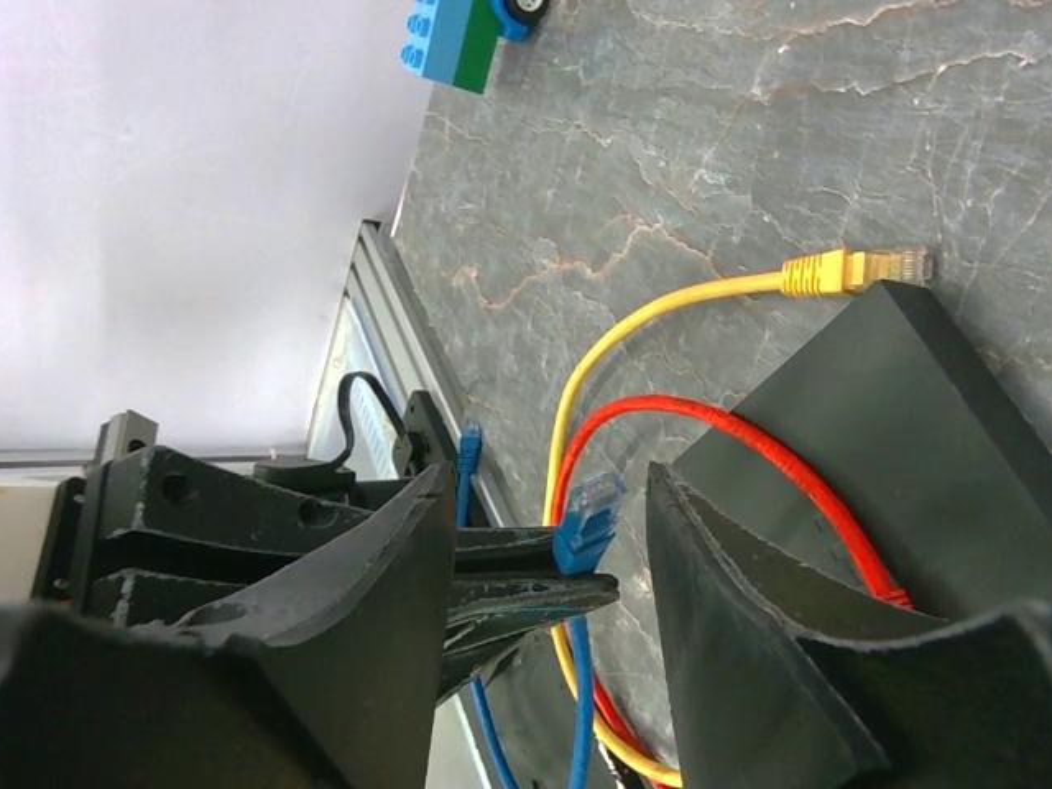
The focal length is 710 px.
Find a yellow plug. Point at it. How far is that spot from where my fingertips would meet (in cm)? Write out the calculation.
Where the fingertips would meet: at (551, 479), depth ≈ 14.9 cm
Yellow plug: at (834, 272), depth ≈ 21.5 cm
Forward = object depth − fingertip depth = 21.5 − 14.9 = 6.6 cm
Right of the fingertips ≈ 8.5 cm
Down from the fingertips ≈ -5.5 cm
Total distance = √(forward² + right² + down²) = √(6.6² + 8.5² + (-5.5)²) = 12.1 cm
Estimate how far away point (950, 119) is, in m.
0.199
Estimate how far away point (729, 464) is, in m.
0.233
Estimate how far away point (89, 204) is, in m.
0.530
